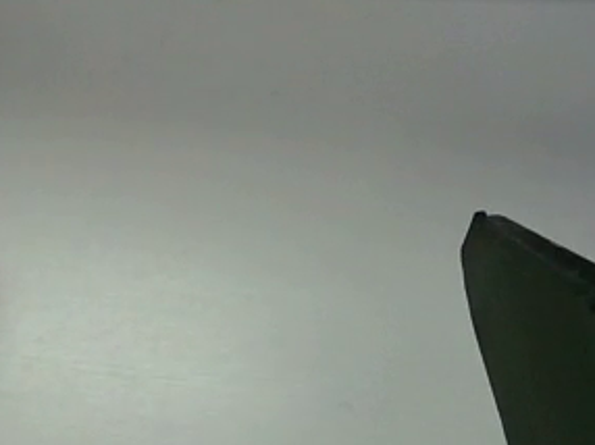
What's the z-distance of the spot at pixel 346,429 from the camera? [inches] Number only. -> 19.3
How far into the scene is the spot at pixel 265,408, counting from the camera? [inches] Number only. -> 19.6
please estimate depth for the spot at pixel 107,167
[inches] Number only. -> 22.3
